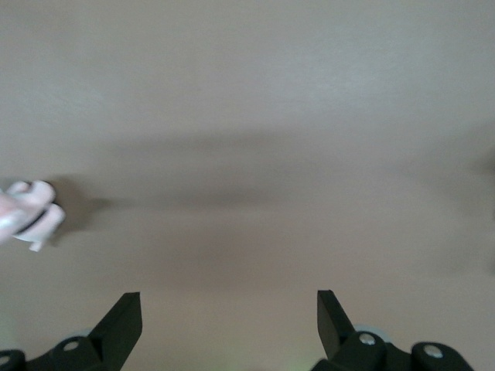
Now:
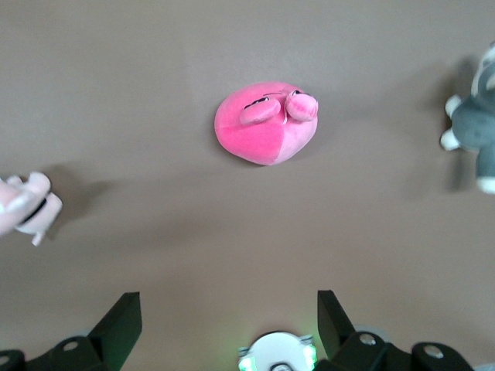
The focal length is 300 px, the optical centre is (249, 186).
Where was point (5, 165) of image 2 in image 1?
[17, 169]
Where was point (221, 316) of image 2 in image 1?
[209, 351]
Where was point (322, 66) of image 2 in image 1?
[357, 107]
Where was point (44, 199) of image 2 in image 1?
[44, 210]
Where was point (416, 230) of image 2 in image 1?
[445, 309]
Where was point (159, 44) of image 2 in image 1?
[174, 63]
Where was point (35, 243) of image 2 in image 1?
[33, 249]
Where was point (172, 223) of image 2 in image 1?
[169, 251]
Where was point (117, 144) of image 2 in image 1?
[122, 163]
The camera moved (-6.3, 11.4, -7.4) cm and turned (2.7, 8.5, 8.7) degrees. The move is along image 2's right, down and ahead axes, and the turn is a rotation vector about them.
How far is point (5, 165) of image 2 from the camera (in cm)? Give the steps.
Match in image 1: (17, 169)
Lens distortion: small
Corrected for the turn = (17, 169) rotated by (-2.7, -8.5, -8.7) degrees = (-63, 226)
Shift in x = -63 - 5 = -68 px
Pixels from centre = -63 - 249 = -312 px
Depth = (focal length × move right - pixels from centre × move ahead) / shift = (300 × (-6.3) - (-312) × (-7.4)) / (-68) = (-1890 - 2308.8) / (-68) = -4198.8 / (-68) = 61.7 cm
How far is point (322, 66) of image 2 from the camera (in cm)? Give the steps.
Match in image 1: (357, 107)
Lens distortion: small
Corrected for the turn = (357, 107) rotated by (-2.7, -8.5, -8.7) degrees = (297, 113)
Shift in y = 113 - 66 = 47 px
Pixels from centre = 113 - 186 = -73 px
Depth = (focal length × move down - pixels from centre × move ahead) / shift = (300 × 11.4 - (-73) × (-7.4)) / 47 = (3420 - 540.2) / 47 = 2879.8 / 47 = 61.3 cm
